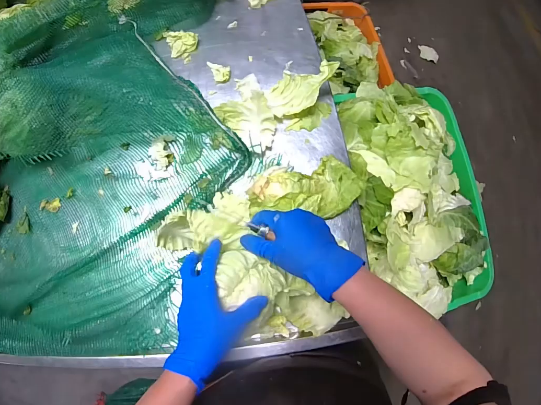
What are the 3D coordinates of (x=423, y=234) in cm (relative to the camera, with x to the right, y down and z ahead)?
(38.6, 7.3, 74.2)

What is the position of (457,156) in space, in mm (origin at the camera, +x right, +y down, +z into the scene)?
(557, -148, 837)

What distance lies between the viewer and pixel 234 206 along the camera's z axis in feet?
1.56

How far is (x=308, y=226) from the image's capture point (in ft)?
1.24

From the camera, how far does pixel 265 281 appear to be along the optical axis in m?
0.40

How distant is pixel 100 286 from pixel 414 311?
0.49 metres

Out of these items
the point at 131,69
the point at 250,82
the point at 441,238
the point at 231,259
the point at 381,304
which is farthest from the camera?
the point at 441,238

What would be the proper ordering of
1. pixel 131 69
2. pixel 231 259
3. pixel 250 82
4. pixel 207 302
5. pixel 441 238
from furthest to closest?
pixel 441 238 > pixel 250 82 > pixel 131 69 > pixel 231 259 > pixel 207 302

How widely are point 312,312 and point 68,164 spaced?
51.9cm

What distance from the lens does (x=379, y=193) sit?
0.62 metres

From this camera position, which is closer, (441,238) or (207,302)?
(207,302)

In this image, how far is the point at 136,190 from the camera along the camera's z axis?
52.5 centimetres

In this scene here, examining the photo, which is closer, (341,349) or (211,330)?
(211,330)

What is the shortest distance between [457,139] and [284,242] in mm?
738

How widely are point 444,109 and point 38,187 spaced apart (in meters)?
1.07

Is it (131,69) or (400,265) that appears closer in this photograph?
(131,69)

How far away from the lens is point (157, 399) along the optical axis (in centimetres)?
28.5

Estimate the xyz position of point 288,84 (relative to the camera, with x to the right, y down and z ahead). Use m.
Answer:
(0.035, -0.213, 0.555)

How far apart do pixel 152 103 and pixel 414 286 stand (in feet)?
2.12

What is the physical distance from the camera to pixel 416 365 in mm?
282

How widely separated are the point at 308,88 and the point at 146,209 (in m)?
0.34

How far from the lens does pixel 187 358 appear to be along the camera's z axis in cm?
32.2

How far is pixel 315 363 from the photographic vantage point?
0.40 m
